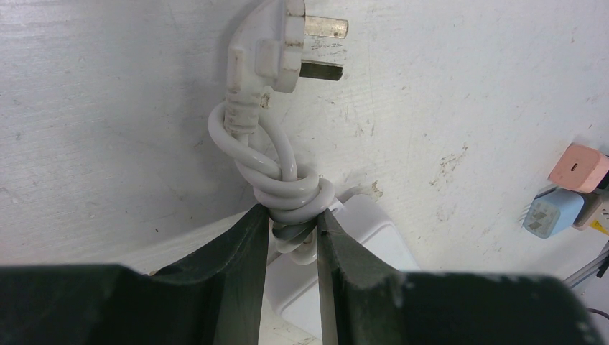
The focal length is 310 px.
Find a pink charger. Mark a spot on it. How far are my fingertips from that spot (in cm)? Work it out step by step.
Where the fingertips would meet: pixel (292, 211), depth ≈ 14.9 cm
Pink charger: pixel (580, 170), depth ≈ 29.3 cm
Ahead = object depth − fingertip depth = 29.3 − 14.9 = 14.4 cm
Right of the fingertips ≈ 27.1 cm
Down from the fingertips ≈ -2.2 cm
Total distance = √(ahead² + right² + down²) = √(14.4² + 27.1² + (-2.2)²) = 30.8 cm
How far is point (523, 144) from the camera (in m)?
0.26
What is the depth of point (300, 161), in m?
0.16
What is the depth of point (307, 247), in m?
0.15
